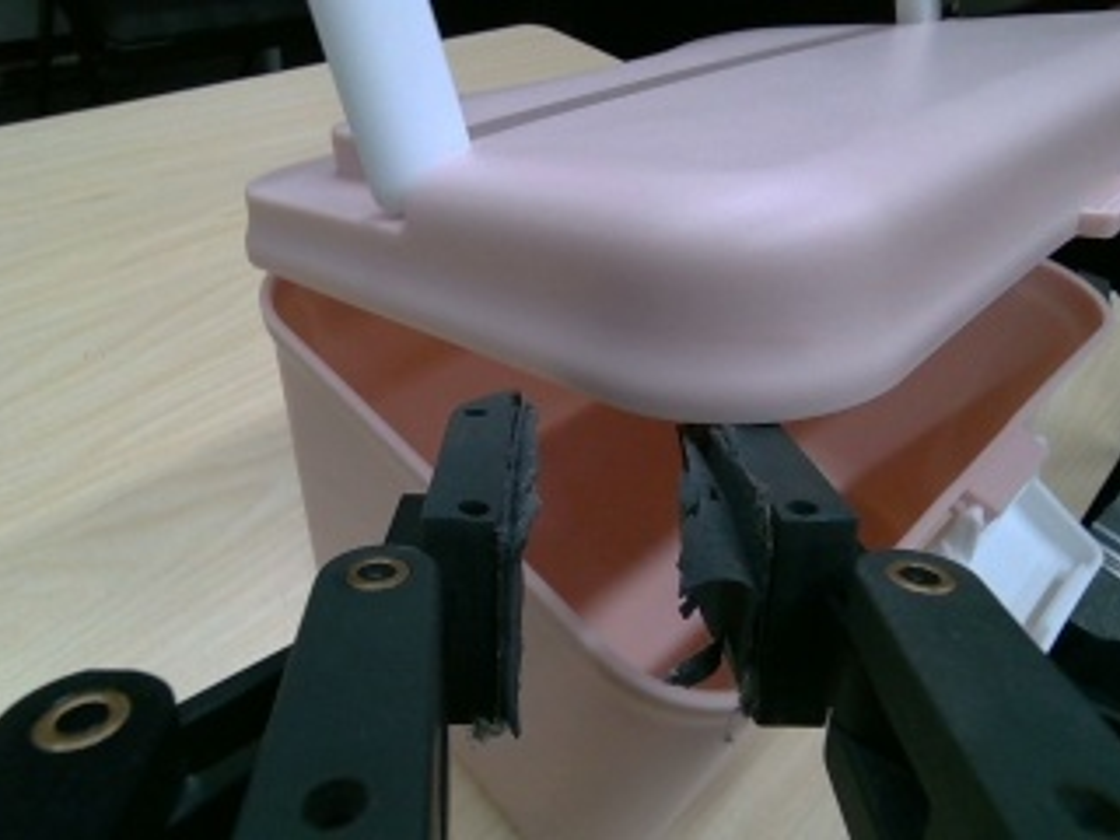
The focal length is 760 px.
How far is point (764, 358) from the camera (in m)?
0.087
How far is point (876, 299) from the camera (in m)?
0.109
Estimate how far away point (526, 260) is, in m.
0.097
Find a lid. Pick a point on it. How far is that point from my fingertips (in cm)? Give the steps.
Where the fingertips would meet: pixel (607, 470), depth ~ 11.4 cm
Lid: pixel (726, 218), depth ~ 9.0 cm
Forward = object depth - fingertip depth = 9.0 - 11.4 = -2.4 cm
Right of the fingertips ~ 1.2 cm
Down from the fingertips ~ -3.1 cm
Straight-line distance = sqrt(forward**2 + right**2 + down**2) = sqrt((-2.4)**2 + 1.2**2 + (-3.1)**2) = 4.1 cm
